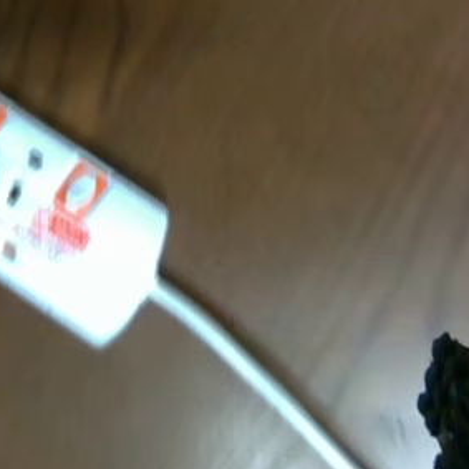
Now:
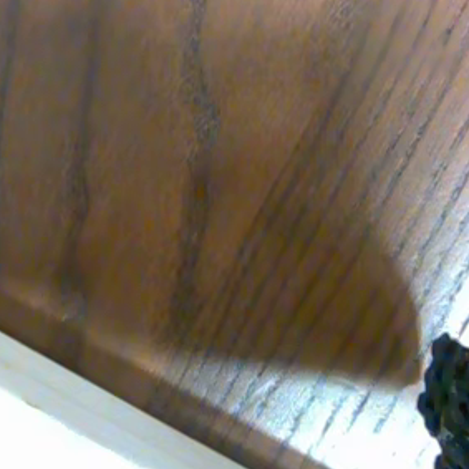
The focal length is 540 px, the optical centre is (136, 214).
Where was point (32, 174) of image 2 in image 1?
[46, 36]
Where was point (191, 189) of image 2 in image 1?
[115, 48]
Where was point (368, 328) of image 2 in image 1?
[182, 114]
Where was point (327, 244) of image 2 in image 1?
[168, 75]
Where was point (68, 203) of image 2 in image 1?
[61, 49]
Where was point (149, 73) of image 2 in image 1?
out of view
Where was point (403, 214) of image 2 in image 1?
[199, 65]
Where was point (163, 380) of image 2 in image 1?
[92, 135]
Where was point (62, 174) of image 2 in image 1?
[59, 37]
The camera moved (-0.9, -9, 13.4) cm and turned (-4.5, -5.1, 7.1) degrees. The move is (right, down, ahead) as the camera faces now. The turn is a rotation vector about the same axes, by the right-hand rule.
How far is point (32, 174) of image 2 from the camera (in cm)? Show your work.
In image 1: (46, 36)
Lens distortion: small
Corrected for the turn = (46, 36) rotated by (4.5, 5.1, -7.1) degrees = (69, 0)
Shift in y = 0 - 174 = -174 px
Pixels from centre = 0 - 214 = -214 px
Depth = (focal length × move down - pixels from centre × move ahead) / shift = (540 × (-9) - (-214) × 13.4) / (-174) = (-4860 - (-2867.6)) / (-174) = -1992.4 / (-174) = 11.5 cm
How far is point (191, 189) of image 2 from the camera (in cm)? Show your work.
In image 1: (115, 48)
Lens distortion: small
Corrected for the turn = (115, 48) rotated by (4.5, 5.1, -7.1) degrees = (139, 2)
Shift in y = 2 - 189 = -187 px
Pixels from centre = 2 - 214 = -212 px
Depth = (focal length × move down - pixels from centre × move ahead) / shift = (540 × (-9) - (-212) × 13.4) / (-187) = (-4860 - (-2840.8)) / (-187) = -2019.2 / (-187) = 10.8 cm
